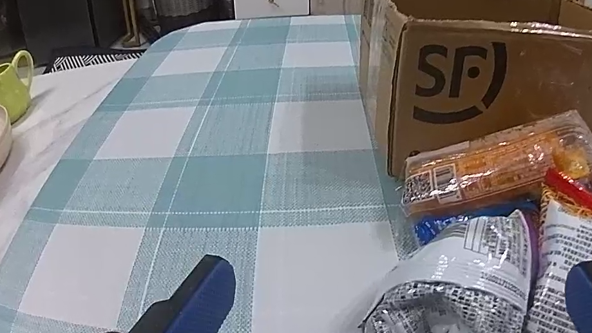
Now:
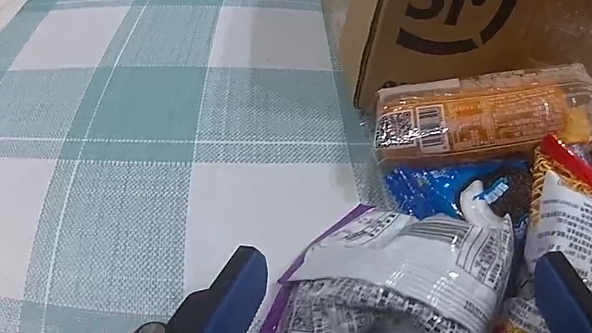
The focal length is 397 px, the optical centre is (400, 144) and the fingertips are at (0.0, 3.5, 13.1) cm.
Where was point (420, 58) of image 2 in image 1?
[435, 128]
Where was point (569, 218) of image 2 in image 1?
[566, 238]
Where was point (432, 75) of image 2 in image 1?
[447, 140]
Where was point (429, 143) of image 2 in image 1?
[445, 195]
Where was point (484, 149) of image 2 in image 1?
[492, 194]
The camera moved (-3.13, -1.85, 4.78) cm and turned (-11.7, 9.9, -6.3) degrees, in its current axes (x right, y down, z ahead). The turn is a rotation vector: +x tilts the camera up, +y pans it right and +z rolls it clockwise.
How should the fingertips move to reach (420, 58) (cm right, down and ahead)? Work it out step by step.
In image 1: (435, 128)
Lens distortion: small
With the camera's turn undone = (435, 128) rotated by (11.7, -9.9, 6.3) degrees = (372, 45)
Shift in x = 372 − 420 = -48 px
Pixels from centre = 372 − 400 = -28 px
Depth = (focal length × move right − pixels from centre × move ahead) ÷ shift = (397 × (-3.13) − (-28) × 4.78) ÷ (-48) = (-1242.61 − (-133.84)) ÷ (-48) = -1108.77 ÷ (-48) = 23.1 cm
Right of the camera = (x − centre x) × depth ÷ focal length = (420 − 400) × 23.1 ÷ 397 = 1.2 cm
Down from the camera = (y − centre y) × depth ÷ focal length = (58 − 144) × 23.1 ÷ 397 = -5.0 cm
Offset = (right, down, depth) − fingertips = (1.2, -5.0, 23.1) − (0.0, 3.5, 13.1) = (1.2, -8.5, 10.0) cm
If I closed now, would that point be between the fingertips? no
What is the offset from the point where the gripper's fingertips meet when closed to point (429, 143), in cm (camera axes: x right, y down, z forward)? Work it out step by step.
In image 1: (445, 195)
Lens distortion: small
With the camera's turn undone = (445, 195) rotated by (11.7, -9.9, 6.3) degrees = (375, 114)
Shift in x = 375 − 429 = -54 px
Pixels from centre = 375 − 400 = -25 px
Depth = (focal length × move right − pixels from centre × move ahead) ÷ shift = (397 × (-3.13) − (-25) × 4.78) ÷ (-54) = (-1242.61 − (-119.5)) ÷ (-54) = -1123.11 ÷ (-54) = 20.8 cm
Right of the camera = (x − centre x) × depth ÷ focal length = (429 − 400) × 20.8 ÷ 397 = 1.5 cm
Down from the camera = (y − centre y) × depth ÷ focal length = (143 − 144) × 20.8 ÷ 397 = -0.1 cm
Offset = (right, down, depth) − fingertips = (1.5, -0.1, 20.8) − (0.0, 3.5, 13.1) = (1.5, -3.6, 7.7) cm
If I closed now, would that point be between the fingertips? no
